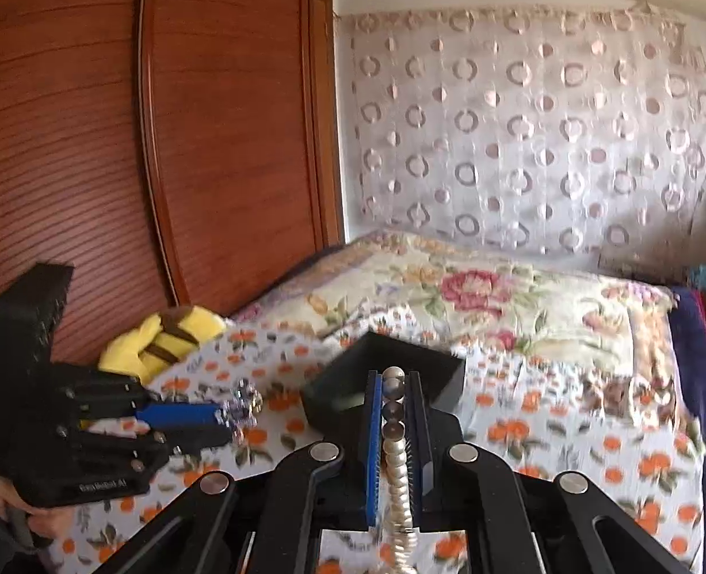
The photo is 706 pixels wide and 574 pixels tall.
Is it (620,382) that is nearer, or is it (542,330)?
(620,382)

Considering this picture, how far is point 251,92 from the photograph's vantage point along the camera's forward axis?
104.6 cm

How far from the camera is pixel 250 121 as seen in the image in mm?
1084

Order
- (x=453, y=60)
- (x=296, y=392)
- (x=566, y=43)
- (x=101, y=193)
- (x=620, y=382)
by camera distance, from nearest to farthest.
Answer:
(x=296, y=392)
(x=620, y=382)
(x=101, y=193)
(x=566, y=43)
(x=453, y=60)

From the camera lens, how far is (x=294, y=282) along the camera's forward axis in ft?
3.934

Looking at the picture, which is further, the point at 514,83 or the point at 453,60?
the point at 453,60

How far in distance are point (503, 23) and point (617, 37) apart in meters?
0.657

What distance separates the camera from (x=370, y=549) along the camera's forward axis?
0.753 feet

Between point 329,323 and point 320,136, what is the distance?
0.822 meters

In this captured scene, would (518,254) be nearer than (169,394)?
No

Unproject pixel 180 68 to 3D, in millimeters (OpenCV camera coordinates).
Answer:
(-518, -625, 795)

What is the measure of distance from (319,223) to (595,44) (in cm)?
177.3

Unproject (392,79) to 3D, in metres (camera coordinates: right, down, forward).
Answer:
(0.214, -1.315, 1.959)

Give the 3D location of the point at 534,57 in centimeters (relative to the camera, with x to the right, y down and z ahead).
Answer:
(95.3, -127.9, 145.8)

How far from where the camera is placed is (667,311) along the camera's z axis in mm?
870

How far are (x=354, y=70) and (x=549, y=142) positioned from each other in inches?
52.23

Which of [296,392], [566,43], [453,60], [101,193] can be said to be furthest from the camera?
[453,60]

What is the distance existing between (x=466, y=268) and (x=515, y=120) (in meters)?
1.048

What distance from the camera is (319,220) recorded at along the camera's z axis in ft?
4.998

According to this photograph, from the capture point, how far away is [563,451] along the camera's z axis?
28.0 cm

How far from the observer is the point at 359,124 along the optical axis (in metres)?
2.215

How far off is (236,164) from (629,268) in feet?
6.760

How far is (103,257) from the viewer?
2.561 ft
